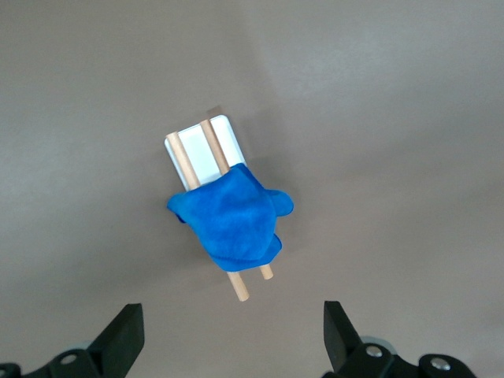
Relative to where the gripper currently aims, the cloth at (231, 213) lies 18 millimetres left and 17 millimetres up.
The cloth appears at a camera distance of 381 millimetres.
